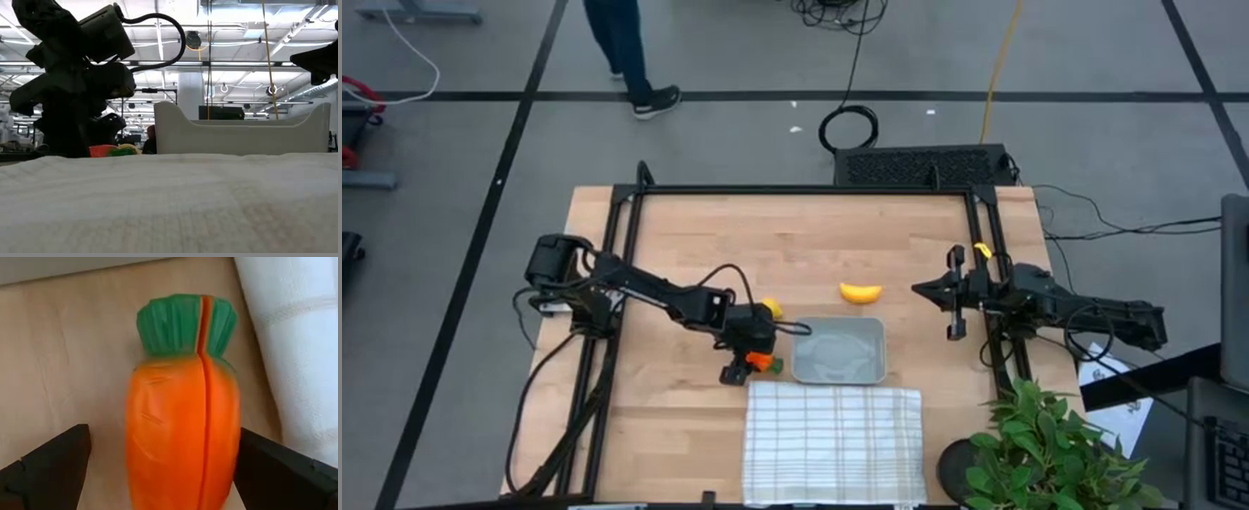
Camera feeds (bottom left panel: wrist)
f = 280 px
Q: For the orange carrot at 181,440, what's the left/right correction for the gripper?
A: Roughly 0.3 cm to the right for the orange carrot at 181,440.
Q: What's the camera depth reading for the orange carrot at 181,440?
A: It's about 7.1 cm away.
